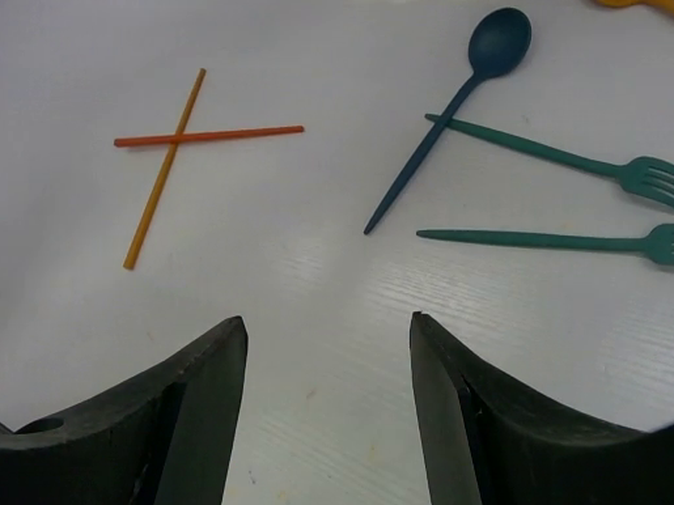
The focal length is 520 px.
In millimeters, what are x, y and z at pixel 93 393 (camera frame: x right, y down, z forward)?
(-197, 114, 417)

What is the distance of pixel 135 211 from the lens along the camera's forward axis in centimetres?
45.4

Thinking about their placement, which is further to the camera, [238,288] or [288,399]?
[238,288]

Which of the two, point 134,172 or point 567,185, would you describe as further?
point 134,172

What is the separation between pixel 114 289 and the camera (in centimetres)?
43.9

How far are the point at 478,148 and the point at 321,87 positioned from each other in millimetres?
139

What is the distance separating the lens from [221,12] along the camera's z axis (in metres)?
0.477

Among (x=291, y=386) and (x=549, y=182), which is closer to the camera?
(x=549, y=182)

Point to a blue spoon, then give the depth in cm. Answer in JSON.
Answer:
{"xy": [499, 43], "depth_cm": 33.7}

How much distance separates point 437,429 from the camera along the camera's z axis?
0.342 feet

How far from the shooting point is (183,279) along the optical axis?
41.1 cm

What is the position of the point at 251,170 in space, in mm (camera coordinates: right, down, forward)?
(-67, -65, 412)

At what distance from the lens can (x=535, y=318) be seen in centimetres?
29.6

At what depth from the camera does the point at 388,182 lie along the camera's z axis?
14.13 inches

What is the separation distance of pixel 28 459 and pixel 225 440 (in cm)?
7.7

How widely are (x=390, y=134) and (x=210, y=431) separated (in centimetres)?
29.5

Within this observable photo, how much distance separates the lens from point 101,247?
0.459m

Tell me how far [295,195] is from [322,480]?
0.652 ft
